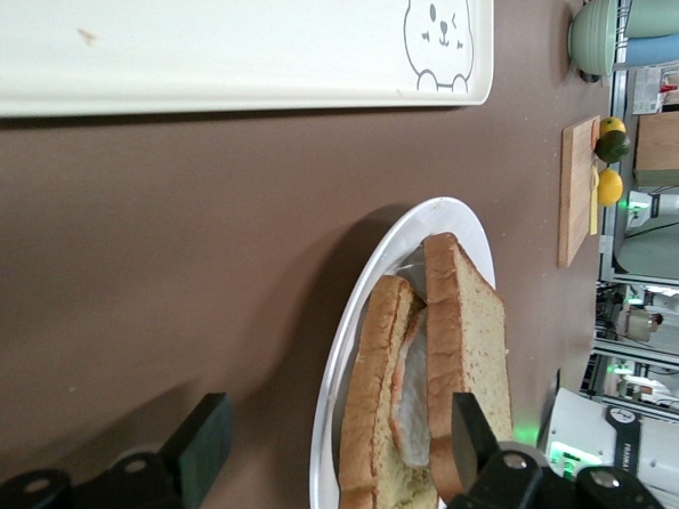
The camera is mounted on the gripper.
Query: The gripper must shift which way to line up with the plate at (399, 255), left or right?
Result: Right.
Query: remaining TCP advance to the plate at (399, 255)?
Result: Around 8.7 cm.
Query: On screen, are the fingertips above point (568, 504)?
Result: Yes.
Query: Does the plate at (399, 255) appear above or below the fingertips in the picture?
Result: Above.
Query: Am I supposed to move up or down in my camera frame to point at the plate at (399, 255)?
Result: Up.
